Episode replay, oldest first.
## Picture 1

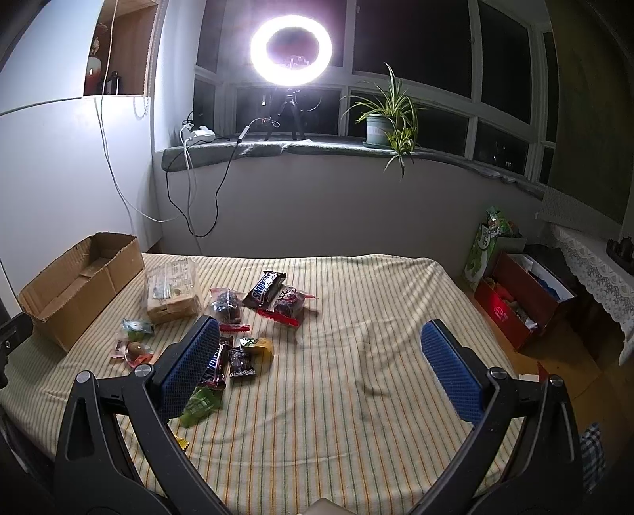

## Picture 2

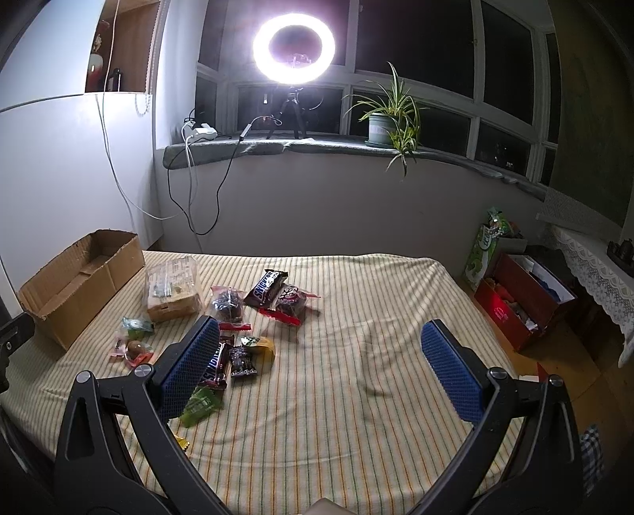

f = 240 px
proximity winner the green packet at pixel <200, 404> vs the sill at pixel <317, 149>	The green packet.
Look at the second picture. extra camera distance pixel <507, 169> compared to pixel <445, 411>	1.20m.
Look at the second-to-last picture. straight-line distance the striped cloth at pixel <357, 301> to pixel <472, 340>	0.18m.
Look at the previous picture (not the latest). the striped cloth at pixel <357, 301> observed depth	0.36m.
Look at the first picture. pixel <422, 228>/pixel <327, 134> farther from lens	Pixel <327, 134>.
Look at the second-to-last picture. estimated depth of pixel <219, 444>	0.15m.
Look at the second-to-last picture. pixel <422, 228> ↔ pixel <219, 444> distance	0.81m.
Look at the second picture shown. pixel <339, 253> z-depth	0.82m.
